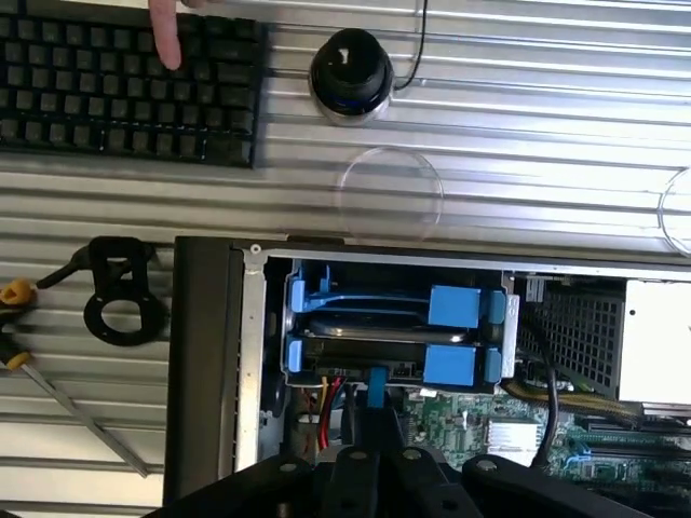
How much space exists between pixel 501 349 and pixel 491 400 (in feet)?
0.527

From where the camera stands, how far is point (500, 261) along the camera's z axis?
209mm

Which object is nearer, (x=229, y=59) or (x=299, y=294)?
(x=299, y=294)

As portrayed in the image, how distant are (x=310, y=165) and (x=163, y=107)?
129 mm

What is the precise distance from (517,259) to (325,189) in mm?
211

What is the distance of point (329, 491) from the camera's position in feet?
0.288

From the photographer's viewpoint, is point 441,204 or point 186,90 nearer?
point 186,90

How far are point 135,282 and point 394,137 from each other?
0.256m

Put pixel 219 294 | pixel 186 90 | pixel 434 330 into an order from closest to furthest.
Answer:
pixel 219 294 → pixel 434 330 → pixel 186 90

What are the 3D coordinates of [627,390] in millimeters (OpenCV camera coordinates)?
(146, 65, 216)

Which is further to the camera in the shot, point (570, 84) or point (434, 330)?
point (570, 84)

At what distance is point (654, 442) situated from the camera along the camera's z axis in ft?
1.187

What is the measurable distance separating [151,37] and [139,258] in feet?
0.595

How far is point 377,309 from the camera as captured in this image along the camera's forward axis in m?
0.247

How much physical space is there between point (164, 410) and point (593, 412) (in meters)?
0.349

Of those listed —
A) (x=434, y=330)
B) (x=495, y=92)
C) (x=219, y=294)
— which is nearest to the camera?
(x=219, y=294)

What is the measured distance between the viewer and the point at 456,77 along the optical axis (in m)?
0.383

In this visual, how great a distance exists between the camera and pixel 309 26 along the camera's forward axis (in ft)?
1.237

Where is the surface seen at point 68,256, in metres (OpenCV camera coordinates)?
(-0.248, -0.007, 0.378)

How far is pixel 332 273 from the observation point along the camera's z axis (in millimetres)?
264

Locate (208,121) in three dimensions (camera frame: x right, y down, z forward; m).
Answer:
(-0.111, -0.116, 0.344)

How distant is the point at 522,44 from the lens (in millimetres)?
384

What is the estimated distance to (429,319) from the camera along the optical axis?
224mm
